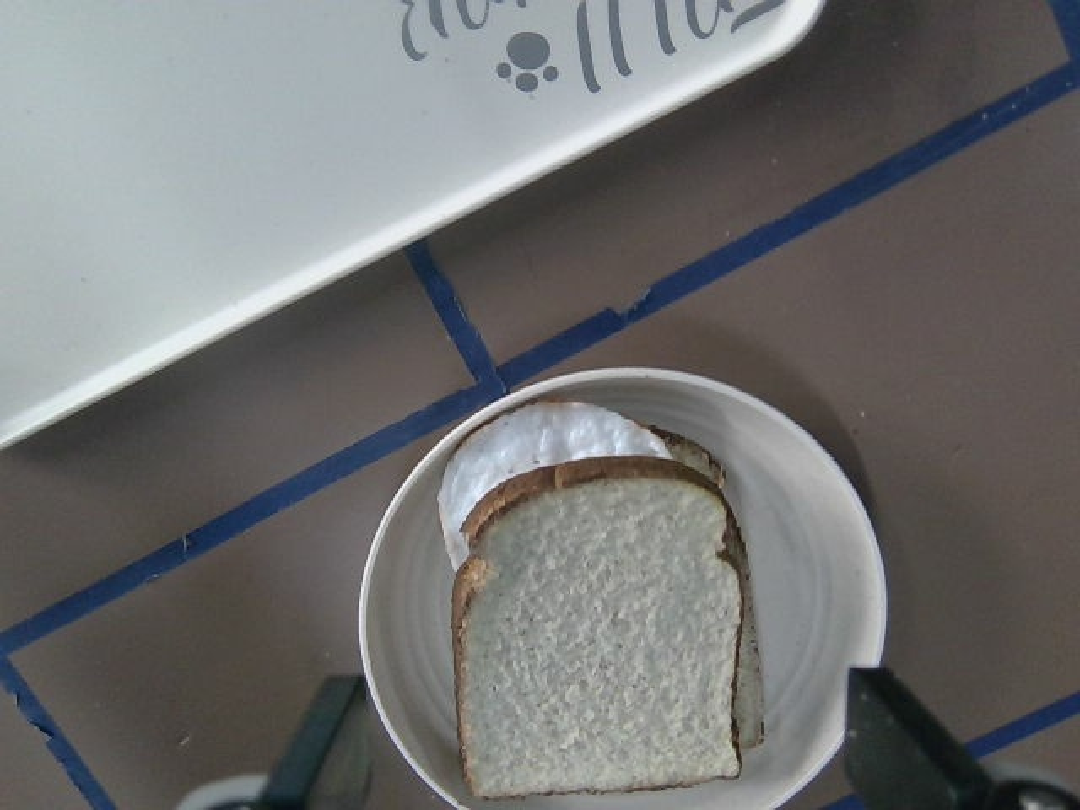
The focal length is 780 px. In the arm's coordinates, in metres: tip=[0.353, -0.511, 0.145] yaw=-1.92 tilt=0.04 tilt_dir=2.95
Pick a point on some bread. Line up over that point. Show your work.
Bread: at (598, 611)
Going straight down, the gripper lands at: (577, 532)
Offset right in the picture ≈ 0.008 m
Offset up in the picture ≈ -0.032 m
Picture right, in the arm's axes = (cos(yaw), sin(yaw)) = (cos(-1.92), sin(-1.92)) = (-0.342, -0.940)
Picture up, in the arm's axes = (-sin(yaw), cos(yaw)) = (0.940, -0.342)
Move = offset right × picture right + offset up × picture up = 0.008 × (-0.342, -0.940) + (-0.032) × (0.940, -0.342) = (-0.033, 0.003) m
Target = tip + move = (0.353, -0.511) + (-0.033, 0.003) = (0.320, -0.508) m
Distance to move = √((-0.033)² + 0.003²) = 0.033 m
Lined up before the move (within 0.02 m)? 0.033 ≥ 0.02, so no
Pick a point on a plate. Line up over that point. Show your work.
Plate: at (815, 557)
Going straight down, the gripper lands at: (577, 532)
Offset right in the picture ≈ 0.093 m
Offset up in the picture ≈ -0.025 m
Picture right, in the arm's axes = (cos(yaw), sin(yaw)) = (cos(-1.92), sin(-1.92)) = (-0.342, -0.940)
Picture up, in the arm's axes = (-sin(yaw), cos(yaw)) = (0.940, -0.342)
Move = offset right × picture right + offset up × picture up = 0.093 × (-0.342, -0.940) + (-0.025) × (0.940, -0.342) = (-0.055, -0.079) m
Target = tip + move = (0.353, -0.511) + (-0.055, -0.079) = (0.298, -0.590) m
Distance to move = √((-0.055)² + (-0.079)²) = 0.096 m
Lined up before the move (within 0.02 m)? 0.096 ≥ 0.02, so no
